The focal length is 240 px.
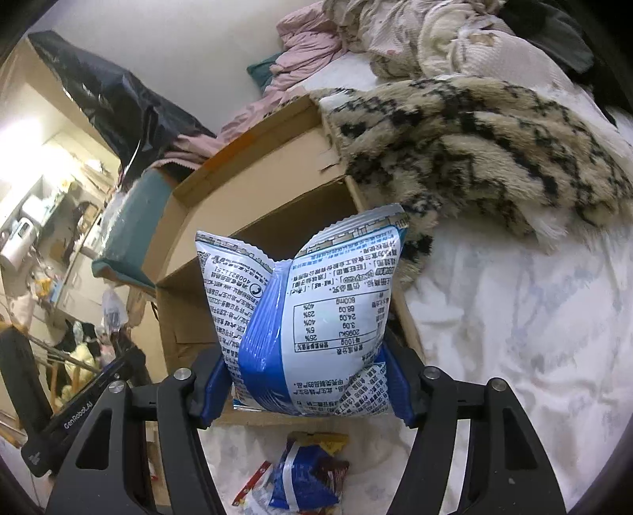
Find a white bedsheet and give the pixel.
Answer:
[515, 337]

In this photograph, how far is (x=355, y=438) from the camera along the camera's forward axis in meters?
0.207

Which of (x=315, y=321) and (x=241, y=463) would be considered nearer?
(x=315, y=321)

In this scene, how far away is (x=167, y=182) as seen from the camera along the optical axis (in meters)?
0.759

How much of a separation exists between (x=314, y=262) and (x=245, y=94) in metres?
1.580

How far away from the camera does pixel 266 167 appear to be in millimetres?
296

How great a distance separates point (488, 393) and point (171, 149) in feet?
3.273

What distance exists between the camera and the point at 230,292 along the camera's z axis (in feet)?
0.308

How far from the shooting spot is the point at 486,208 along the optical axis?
0.204 m

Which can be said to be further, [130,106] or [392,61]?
[130,106]

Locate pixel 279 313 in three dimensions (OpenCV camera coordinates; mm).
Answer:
(-10, 18, 86)

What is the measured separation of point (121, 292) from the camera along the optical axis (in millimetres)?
2186

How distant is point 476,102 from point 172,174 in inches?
37.17

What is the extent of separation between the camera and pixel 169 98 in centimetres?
110.3

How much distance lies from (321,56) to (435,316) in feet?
4.234

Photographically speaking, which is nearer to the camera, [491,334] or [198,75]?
[491,334]

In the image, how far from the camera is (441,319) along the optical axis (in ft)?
0.728

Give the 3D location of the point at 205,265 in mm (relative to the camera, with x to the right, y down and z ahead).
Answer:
(-43, 1, 98)

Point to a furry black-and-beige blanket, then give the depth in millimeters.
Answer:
(474, 150), 173 millimeters
